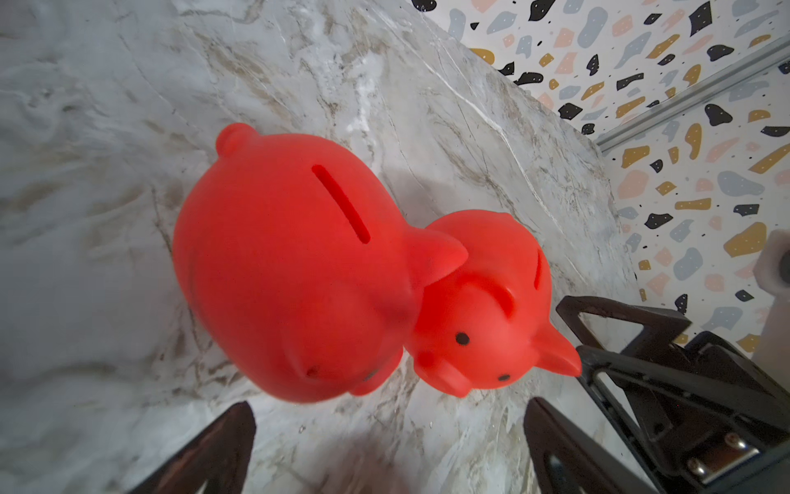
Question: Must the jaws be moved left so they line up with the red piggy bank at pixel (305,268)? Return a boolean.
Answer: true

Question: In the image, to point at the red piggy bank at pixel (305,268), up or down for the end effector?
Answer: Go up to aim at the red piggy bank at pixel (305,268).

